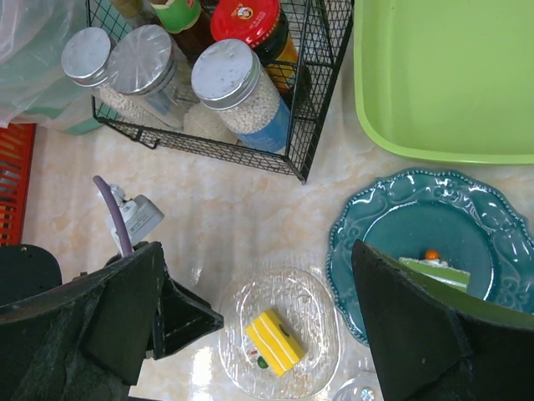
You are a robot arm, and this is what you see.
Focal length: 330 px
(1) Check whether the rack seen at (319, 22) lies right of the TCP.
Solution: Yes
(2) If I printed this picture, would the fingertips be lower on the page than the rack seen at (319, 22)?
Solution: Yes
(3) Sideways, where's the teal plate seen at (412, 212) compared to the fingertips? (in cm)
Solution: Right: 16.5 cm
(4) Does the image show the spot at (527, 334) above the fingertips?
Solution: No
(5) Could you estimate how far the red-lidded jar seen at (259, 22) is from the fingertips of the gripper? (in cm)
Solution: 21.7 cm
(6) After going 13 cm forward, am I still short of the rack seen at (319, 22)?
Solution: Yes
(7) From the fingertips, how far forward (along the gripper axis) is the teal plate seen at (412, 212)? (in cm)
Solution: 14.2 cm
